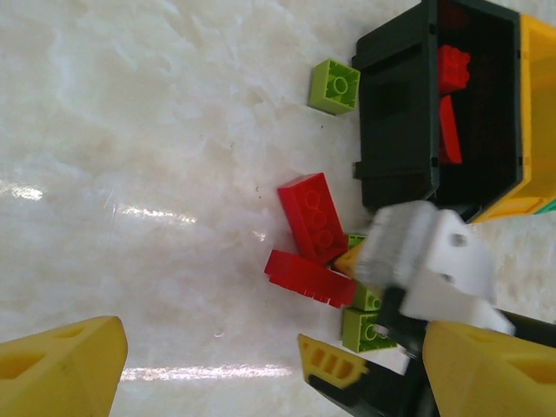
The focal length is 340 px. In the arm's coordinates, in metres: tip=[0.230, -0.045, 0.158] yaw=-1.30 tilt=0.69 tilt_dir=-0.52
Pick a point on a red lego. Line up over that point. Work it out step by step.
Red lego: pixel (306, 197)
Where the gripper would land: (158, 265)
Offset right in the picture: about 0.099 m
Offset up in the picture: about 0.045 m
Picture right, in the arm's axes = (cos(yaw), sin(yaw)) = (cos(-1.30), sin(-1.30)) = (0.267, -0.964)
Picture up, in the arm's axes = (-sin(yaw), cos(yaw)) = (0.964, 0.267)
Move = offset right * picture right + offset up * picture up = 0.099 * (0.267, -0.964) + 0.045 * (0.964, 0.267) = (0.070, -0.083) m
Goal = tip + move = (0.230, -0.045) + (0.070, -0.083) = (0.300, -0.128) m
Distance to move = sqrt(0.070^2 + (-0.083)^2) = 0.109 m
Lined up to begin with (within 0.02 m)? 0.109 >= 0.02, so no
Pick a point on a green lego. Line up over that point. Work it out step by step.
Green lego: pixel (334, 84)
Where the gripper would land: (158, 265)
Offset right in the picture: about 0.124 m
Offset up in the picture: about 0.133 m
Picture right, in the arm's axes = (cos(yaw), sin(yaw)) = (cos(-1.30), sin(-1.30)) = (0.267, -0.964)
Picture up, in the arm's axes = (-sin(yaw), cos(yaw)) = (0.964, 0.267)
Move = offset right * picture right + offset up * picture up = 0.124 * (0.267, -0.964) + 0.133 * (0.964, 0.267) = (0.161, -0.084) m
Goal = tip + move = (0.230, -0.045) + (0.161, -0.084) = (0.391, -0.129) m
Distance to move = sqrt(0.161^2 + (-0.084)^2) = 0.182 m
Lined up to begin with (within 0.02 m)? 0.182 >= 0.02, so no
